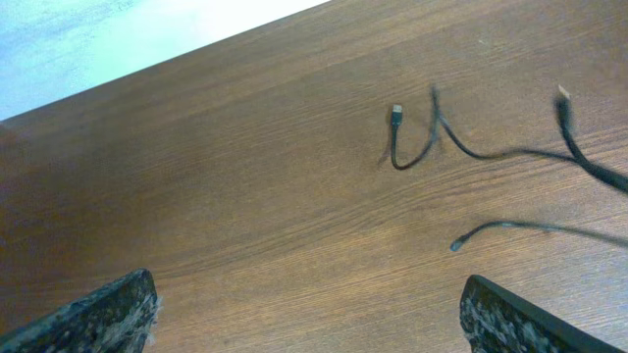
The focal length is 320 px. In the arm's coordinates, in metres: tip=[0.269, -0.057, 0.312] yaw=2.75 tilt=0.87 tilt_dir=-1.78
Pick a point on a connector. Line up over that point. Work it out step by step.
Connector: pixel (397, 116)
Going straight down, the gripper lands at: (369, 304)
Offset right in the image ≈ 0.056 m
Offset up in the image ≈ 0.258 m
Image right, in the arm's axes = (cos(yaw), sin(yaw)) = (cos(2.75), sin(2.75)) = (-0.924, 0.382)
Image up, in the arm's axes = (-sin(yaw), cos(yaw)) = (-0.382, -0.924)
Move = offset right · image right + offset up · image up = 0.056 · (-0.924, 0.382) + 0.258 · (-0.382, -0.924) = (-0.150, -0.217) m
Goal = tip + move = (0.269, -0.057) + (-0.150, -0.217) = (0.119, -0.274) m
Length of the move = √((-0.150)² + (-0.217)²) = 0.264 m
Lined up before moving (within 0.02 m)? 0.264 ≥ 0.02, so no
